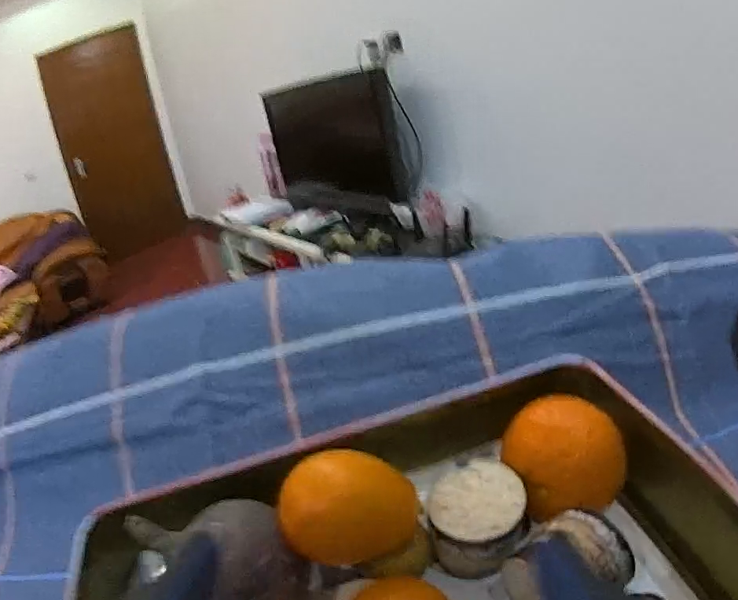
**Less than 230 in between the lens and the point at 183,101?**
Yes

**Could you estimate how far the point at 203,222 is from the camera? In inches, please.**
156.2 in

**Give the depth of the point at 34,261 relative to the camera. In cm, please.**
275.4 cm

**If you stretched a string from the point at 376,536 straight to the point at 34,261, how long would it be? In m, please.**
3.516 m

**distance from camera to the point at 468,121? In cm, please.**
131.8 cm

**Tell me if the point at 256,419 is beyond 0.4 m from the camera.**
No

